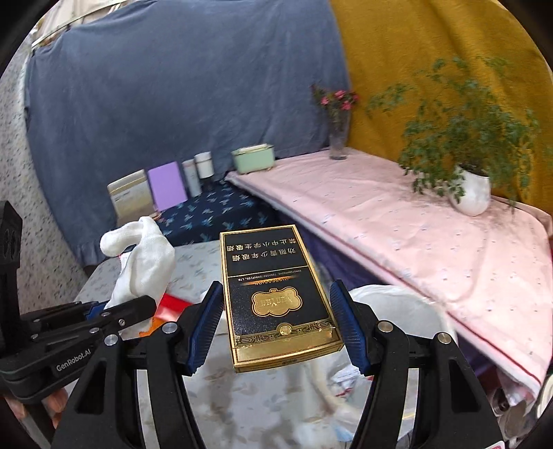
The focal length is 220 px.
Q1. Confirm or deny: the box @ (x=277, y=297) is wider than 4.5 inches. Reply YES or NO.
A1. NO

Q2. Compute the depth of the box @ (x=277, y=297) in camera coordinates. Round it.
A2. about 4 inches

